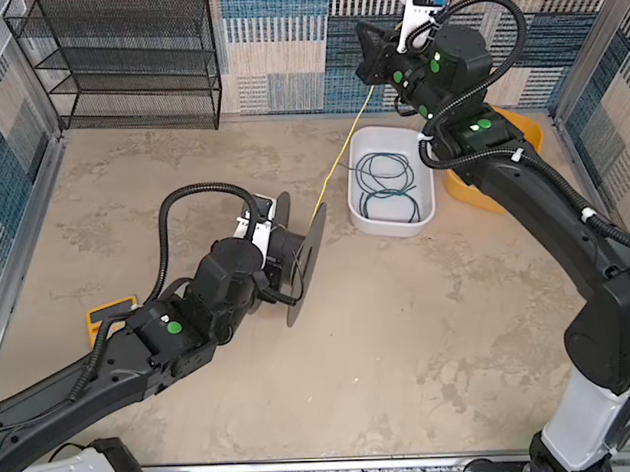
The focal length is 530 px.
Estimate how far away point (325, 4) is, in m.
1.066
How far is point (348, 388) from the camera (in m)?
0.839
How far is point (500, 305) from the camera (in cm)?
94.4
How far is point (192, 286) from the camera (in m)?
0.583
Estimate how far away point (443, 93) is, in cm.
62.8
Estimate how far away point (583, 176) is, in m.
1.185
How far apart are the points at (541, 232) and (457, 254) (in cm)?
46.0
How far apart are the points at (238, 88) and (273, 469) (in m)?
0.772
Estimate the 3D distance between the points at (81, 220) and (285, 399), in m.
0.538
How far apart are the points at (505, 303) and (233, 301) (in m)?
0.582
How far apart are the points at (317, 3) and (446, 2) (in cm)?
45.7
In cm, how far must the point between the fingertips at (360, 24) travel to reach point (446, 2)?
15.3
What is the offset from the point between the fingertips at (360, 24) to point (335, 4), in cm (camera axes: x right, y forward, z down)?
-1.1, 29.4, -12.0
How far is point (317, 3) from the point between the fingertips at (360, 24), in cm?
32.1
